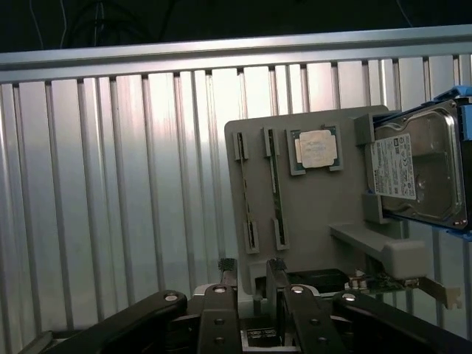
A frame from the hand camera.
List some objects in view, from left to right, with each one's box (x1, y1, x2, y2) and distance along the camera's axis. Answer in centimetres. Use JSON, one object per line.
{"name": "gray plastic tray", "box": [225, 106, 388, 294], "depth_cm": 35.9}
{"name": "hard disk drive", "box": [365, 88, 472, 231], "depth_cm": 25.5}

